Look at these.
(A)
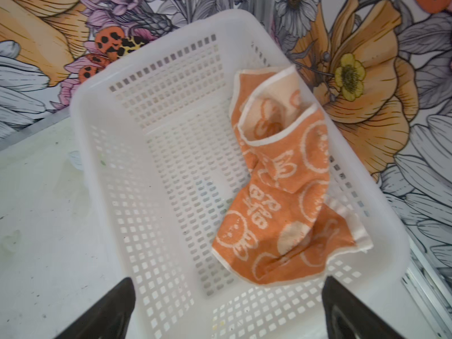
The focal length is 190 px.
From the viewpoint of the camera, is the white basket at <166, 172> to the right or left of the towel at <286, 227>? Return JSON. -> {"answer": "left"}
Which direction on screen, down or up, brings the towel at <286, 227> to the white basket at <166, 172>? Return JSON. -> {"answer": "up"}
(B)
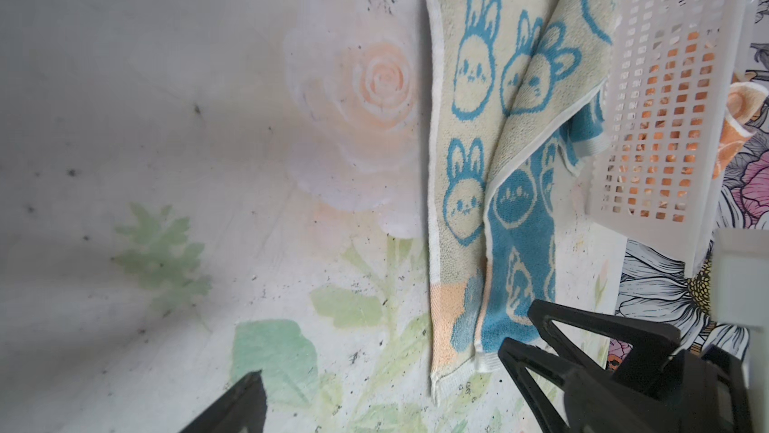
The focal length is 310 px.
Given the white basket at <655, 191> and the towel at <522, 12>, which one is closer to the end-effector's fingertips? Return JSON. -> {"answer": "towel"}
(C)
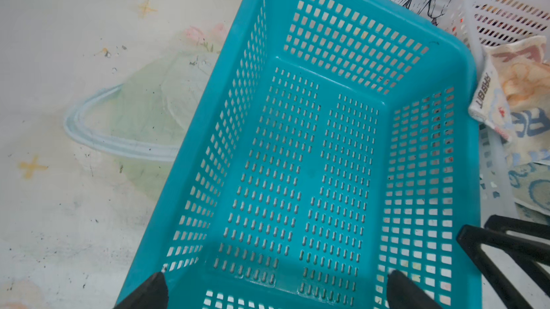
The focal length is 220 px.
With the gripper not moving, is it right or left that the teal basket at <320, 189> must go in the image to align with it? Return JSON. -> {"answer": "left"}
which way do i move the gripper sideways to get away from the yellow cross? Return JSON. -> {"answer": "right"}
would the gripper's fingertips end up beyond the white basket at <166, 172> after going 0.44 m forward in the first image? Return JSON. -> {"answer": true}
